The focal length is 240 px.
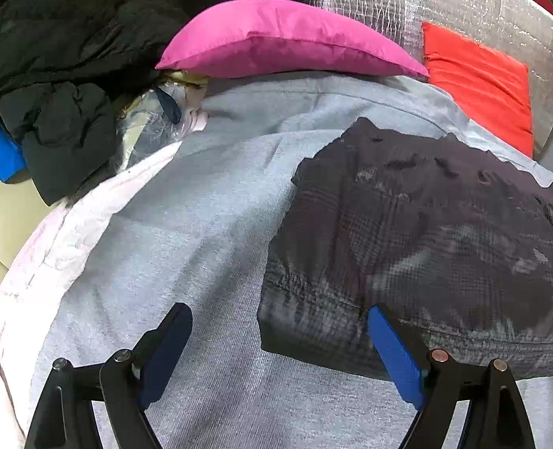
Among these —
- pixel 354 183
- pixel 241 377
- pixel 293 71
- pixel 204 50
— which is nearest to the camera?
pixel 241 377

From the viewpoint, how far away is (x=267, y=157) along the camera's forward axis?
11.62 inches

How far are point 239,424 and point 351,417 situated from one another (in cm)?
7.3

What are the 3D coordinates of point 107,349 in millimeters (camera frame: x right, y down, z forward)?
(-150, 108, 152)

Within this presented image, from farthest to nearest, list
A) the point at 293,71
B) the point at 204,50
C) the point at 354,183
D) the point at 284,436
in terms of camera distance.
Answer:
the point at 293,71 → the point at 204,50 → the point at 354,183 → the point at 284,436

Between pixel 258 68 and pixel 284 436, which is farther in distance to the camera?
pixel 258 68

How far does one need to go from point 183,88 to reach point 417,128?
417 millimetres

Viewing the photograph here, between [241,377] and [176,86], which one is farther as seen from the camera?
[176,86]

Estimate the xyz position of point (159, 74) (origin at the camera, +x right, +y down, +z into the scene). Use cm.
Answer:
(-21.2, -27.7, 34.2)

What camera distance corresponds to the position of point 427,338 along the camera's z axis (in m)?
0.105

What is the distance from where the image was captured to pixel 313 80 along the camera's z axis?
34.5 cm

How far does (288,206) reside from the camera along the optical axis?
0.235 meters

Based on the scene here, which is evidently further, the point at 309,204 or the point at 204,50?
the point at 204,50

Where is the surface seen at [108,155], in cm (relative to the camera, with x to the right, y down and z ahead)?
(-24.2, -10.4, 27.8)

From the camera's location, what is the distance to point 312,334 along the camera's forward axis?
0.385 ft

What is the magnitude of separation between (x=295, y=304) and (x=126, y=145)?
0.354 m

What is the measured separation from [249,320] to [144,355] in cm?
10.7

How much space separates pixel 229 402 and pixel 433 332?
13.6 cm

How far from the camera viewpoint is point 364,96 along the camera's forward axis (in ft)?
1.107

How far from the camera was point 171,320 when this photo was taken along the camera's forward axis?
8.8 cm

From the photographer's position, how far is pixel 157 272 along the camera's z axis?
0.657 ft

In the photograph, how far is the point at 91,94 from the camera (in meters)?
0.234

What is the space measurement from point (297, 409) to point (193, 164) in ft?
1.003
